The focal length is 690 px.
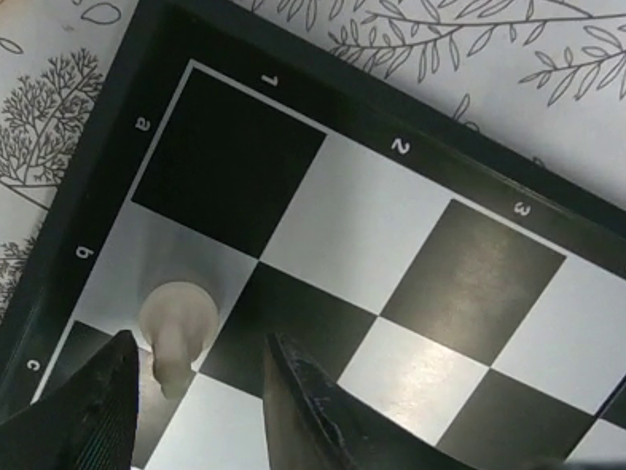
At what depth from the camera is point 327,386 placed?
4.27 inches

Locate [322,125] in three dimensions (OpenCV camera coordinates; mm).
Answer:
(1, -23, 148)

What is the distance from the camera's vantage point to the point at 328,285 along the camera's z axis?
0.160 m

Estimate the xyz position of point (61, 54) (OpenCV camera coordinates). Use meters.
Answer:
(-0.057, -0.041, 0.151)

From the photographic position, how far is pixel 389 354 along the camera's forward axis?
16.8 centimetres

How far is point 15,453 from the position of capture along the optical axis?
0.075 metres

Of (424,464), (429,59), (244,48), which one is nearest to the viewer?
(424,464)

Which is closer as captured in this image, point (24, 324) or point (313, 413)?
point (313, 413)

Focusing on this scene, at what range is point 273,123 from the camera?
0.481 ft

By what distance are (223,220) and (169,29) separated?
4.2 centimetres

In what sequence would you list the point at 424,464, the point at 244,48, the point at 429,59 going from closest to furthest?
the point at 424,464, the point at 244,48, the point at 429,59

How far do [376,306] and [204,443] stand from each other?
0.179ft

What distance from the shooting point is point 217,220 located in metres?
0.151

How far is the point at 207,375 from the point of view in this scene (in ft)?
0.532

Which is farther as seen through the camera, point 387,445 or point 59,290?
point 59,290

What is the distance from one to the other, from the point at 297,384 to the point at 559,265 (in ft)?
0.279

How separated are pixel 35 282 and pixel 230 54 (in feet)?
0.220

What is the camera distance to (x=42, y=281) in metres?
0.149

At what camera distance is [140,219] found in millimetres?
148

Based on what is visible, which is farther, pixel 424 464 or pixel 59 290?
pixel 59 290

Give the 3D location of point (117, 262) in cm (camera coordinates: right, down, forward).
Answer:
(-4.4, 0.6, 15.0)

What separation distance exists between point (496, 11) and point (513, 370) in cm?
8.4

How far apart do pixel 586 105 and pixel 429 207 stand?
48 millimetres
